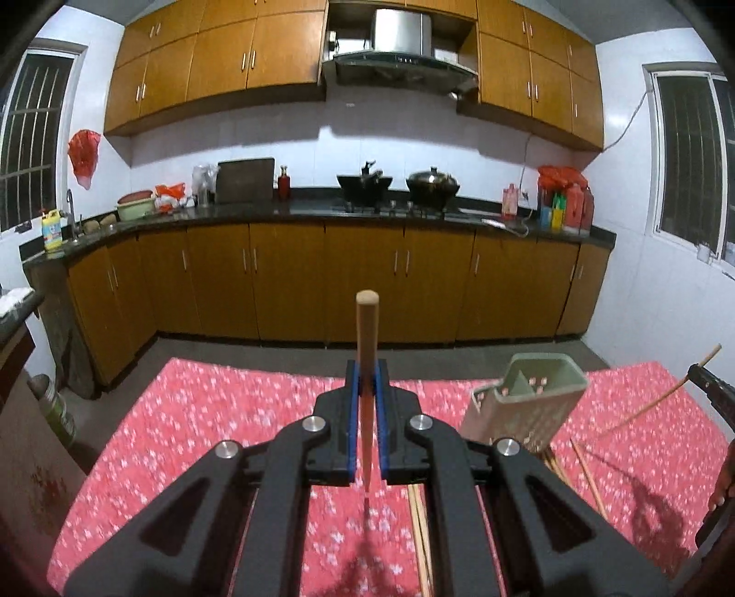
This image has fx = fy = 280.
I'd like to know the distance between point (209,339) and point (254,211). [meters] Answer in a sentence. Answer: That's roughly 0.8 metres.
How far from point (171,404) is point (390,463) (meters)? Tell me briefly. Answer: Close to 0.4 metres.
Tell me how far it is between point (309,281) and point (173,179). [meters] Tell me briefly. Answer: ~1.4 metres
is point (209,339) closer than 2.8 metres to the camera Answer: Yes.
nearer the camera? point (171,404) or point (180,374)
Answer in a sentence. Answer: That would be point (171,404).
